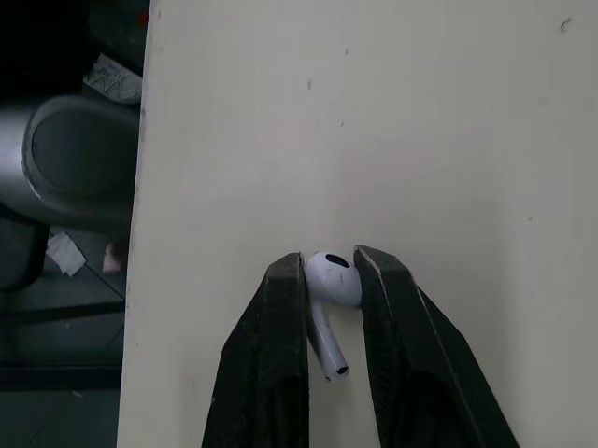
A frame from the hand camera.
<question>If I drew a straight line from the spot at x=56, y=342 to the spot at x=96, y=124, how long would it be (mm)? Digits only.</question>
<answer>759</answer>
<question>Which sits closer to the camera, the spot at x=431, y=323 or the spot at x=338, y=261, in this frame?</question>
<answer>spot at x=431, y=323</answer>
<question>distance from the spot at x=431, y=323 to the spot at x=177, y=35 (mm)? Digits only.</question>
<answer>111</answer>
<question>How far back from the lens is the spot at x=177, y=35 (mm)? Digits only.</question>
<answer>114</answer>
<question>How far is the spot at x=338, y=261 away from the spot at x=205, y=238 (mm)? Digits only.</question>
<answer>42</answer>
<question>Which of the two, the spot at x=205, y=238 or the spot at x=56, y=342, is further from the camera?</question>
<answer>spot at x=56, y=342</answer>
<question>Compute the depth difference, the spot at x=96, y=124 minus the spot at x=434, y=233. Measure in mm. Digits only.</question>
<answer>156</answer>
